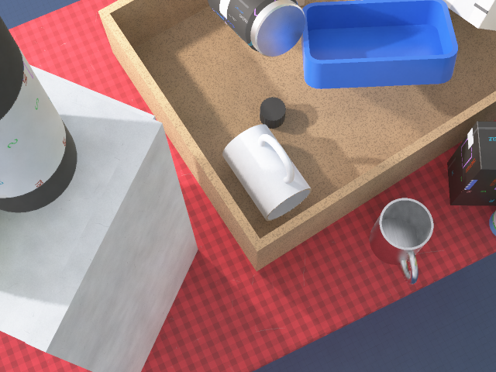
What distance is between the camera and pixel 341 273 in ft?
3.46

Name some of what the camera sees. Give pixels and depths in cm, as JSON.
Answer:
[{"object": "cap", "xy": [272, 112], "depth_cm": 109.4}, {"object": "mug", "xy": [266, 172], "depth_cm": 101.9}]

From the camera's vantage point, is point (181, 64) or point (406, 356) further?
point (406, 356)

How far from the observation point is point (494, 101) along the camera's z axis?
1.00m

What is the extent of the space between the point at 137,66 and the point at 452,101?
464 millimetres

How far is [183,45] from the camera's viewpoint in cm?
116.1

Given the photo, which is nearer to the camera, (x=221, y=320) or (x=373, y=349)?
(x=221, y=320)

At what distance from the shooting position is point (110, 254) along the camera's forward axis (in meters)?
0.64

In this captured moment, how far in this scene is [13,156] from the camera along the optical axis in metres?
0.52

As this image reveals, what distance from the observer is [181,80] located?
1.14 meters

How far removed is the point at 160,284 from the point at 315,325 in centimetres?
24.4

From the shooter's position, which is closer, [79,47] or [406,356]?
[79,47]

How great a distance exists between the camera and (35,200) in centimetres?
59.6

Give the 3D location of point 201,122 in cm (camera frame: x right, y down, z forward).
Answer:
(-6.8, -9.2, 112.2)

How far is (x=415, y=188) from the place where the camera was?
109.2cm

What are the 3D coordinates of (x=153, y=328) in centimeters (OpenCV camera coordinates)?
(-12.1, 18.2, 97.5)

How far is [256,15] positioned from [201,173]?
21.6 cm

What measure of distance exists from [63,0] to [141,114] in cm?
169.2
